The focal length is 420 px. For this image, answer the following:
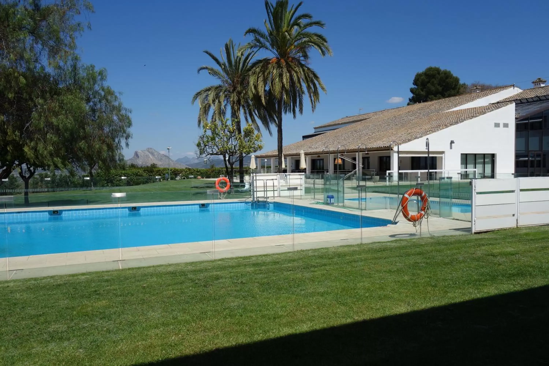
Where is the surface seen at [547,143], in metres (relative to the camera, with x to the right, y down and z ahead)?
(19.22, -2.82, 29.70)

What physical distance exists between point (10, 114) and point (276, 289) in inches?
717

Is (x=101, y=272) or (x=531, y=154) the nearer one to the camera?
(x=101, y=272)

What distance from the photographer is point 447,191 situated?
14344 mm

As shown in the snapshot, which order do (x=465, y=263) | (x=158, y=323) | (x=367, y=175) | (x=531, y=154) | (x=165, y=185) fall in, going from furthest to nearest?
(x=531, y=154) → (x=165, y=185) → (x=367, y=175) → (x=465, y=263) → (x=158, y=323)

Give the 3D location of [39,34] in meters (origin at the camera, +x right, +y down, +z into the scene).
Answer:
(-10.79, -6.84, 19.38)

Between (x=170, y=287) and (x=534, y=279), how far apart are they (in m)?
5.15

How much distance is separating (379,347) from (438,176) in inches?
961

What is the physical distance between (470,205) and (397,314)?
23.7 ft

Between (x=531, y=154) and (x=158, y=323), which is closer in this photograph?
(x=158, y=323)

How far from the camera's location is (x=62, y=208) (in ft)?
34.8

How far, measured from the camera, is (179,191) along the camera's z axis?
12.4 metres

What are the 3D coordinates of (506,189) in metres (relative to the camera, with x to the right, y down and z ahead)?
(5.72, 0.17, 10.41)

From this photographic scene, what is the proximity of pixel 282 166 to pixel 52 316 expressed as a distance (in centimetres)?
2224

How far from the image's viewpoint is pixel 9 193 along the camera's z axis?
18.1 meters

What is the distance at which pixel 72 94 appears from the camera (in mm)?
20375

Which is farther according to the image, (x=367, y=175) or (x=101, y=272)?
(x=367, y=175)

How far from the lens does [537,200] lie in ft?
35.7

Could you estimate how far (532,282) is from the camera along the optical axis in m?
5.84

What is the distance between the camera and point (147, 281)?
6.40 m

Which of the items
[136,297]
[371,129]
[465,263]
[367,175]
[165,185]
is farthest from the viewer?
[371,129]

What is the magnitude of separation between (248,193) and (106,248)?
9.68m

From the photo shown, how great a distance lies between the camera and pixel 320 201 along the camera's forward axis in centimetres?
1917
